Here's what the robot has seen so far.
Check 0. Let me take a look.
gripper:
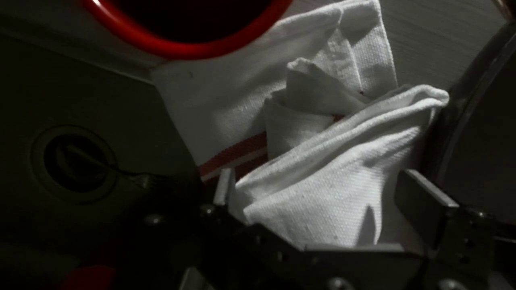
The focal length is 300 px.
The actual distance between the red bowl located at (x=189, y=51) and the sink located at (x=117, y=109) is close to 30 centimetres.
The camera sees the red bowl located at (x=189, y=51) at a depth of 11 centimetres.
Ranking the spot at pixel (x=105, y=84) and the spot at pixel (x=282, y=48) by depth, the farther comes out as the spot at pixel (x=105, y=84).
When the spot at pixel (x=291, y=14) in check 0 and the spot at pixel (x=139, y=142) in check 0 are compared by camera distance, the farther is the spot at pixel (x=139, y=142) in check 0.
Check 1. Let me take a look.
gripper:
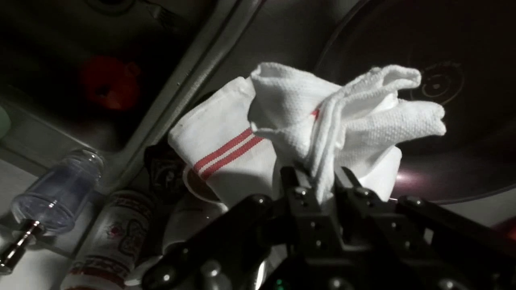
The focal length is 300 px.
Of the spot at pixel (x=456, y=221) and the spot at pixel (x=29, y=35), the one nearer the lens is the spot at pixel (x=456, y=221).
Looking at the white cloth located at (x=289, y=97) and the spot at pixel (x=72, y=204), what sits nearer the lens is the white cloth located at (x=289, y=97).
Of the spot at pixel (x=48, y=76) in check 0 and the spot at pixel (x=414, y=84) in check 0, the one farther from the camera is the spot at pixel (x=48, y=76) in check 0.
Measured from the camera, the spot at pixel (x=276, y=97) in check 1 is 15 centimetres away.
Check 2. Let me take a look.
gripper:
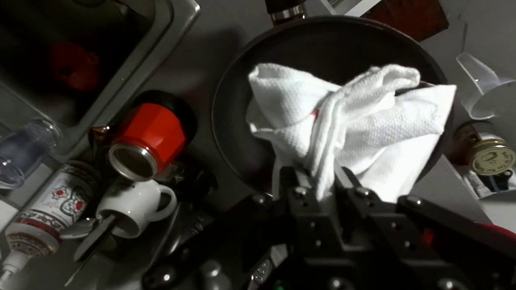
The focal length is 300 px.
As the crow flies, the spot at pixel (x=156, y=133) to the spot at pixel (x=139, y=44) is 13 centimetres.
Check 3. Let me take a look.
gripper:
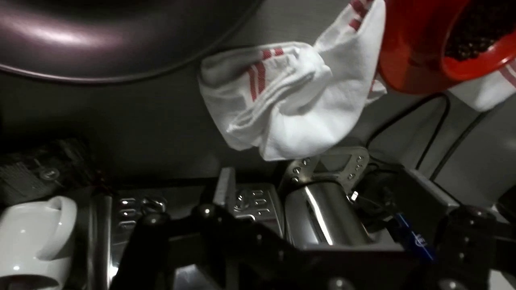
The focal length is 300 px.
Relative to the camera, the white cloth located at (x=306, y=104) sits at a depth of 39 centimetres.
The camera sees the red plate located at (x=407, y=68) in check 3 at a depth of 39 centimetres.
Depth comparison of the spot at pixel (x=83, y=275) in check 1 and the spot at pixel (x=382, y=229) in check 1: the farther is the spot at pixel (x=83, y=275) in check 1.
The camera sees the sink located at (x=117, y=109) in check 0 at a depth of 37 centimetres.
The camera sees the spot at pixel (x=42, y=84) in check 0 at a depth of 36 centimetres.
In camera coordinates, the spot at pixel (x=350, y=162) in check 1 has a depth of 16 centimetres.
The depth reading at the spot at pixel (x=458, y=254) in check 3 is 9 centimetres.
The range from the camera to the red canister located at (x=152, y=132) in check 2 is 43 centimetres.
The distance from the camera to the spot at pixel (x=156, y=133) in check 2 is 43 centimetres.
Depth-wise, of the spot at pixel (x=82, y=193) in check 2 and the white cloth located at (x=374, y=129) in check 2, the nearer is the white cloth located at (x=374, y=129) in check 2.
